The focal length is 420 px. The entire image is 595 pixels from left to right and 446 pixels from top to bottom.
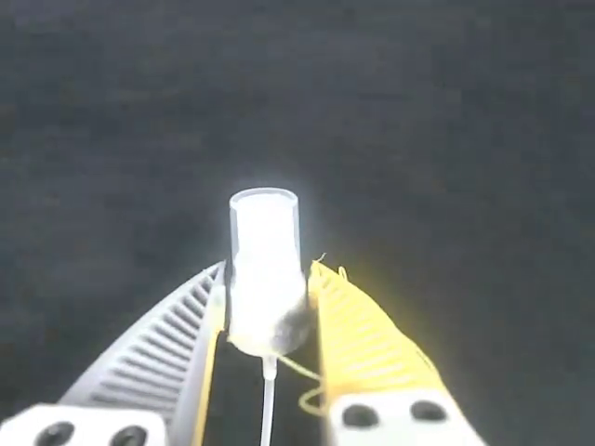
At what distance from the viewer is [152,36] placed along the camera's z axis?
0.127m

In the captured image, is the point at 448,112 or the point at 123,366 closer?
the point at 123,366

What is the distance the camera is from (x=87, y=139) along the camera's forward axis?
5.10 inches

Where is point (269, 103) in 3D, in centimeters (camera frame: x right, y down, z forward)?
(-0.6, -3.8, 14.2)

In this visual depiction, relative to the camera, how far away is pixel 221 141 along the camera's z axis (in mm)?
141

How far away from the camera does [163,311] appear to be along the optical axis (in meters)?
0.103

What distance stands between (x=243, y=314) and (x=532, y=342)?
0.510 ft

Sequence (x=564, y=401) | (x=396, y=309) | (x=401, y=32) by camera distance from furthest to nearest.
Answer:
(x=564, y=401)
(x=396, y=309)
(x=401, y=32)

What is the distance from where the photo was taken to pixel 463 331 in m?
0.189

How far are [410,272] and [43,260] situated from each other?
0.134 meters

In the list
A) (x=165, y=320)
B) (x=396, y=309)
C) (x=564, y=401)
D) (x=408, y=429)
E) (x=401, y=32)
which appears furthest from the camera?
(x=564, y=401)

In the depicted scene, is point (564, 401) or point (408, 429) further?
point (564, 401)

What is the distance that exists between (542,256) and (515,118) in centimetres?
6.5

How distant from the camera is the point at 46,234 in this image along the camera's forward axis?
133 mm

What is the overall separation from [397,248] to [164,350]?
106mm

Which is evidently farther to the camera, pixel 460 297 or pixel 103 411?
pixel 460 297

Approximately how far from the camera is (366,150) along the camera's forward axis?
155 millimetres

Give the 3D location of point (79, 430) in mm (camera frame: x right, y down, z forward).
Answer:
(-33, 34, 68)

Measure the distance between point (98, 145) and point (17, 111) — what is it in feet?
0.076

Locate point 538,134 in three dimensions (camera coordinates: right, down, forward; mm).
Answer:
(102, -34, 172)

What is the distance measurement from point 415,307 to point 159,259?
10.6 centimetres

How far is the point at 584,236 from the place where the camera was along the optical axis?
0.192 metres

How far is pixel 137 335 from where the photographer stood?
94 millimetres
